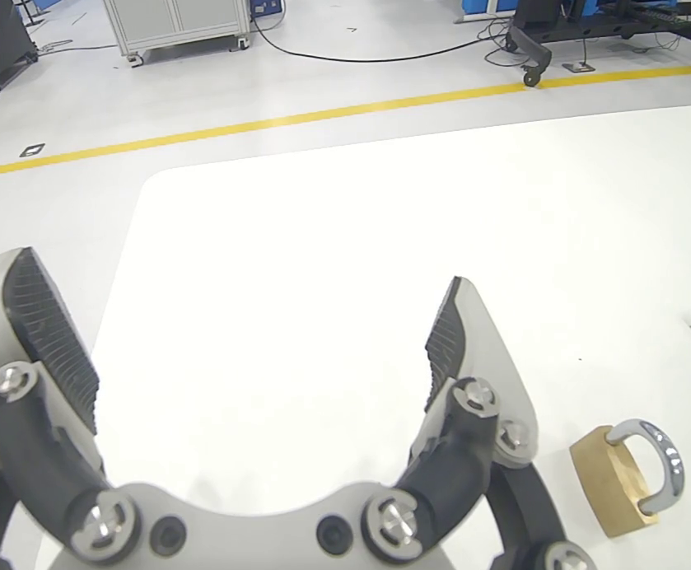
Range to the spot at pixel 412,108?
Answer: around 1.942 metres
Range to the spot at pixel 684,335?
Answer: around 0.291 metres
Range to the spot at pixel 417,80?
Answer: around 2.132 metres
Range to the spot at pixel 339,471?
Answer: around 0.234 metres
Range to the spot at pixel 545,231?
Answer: around 0.357 metres
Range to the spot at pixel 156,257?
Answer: around 0.339 metres
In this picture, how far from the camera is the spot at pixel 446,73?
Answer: around 2.166 metres
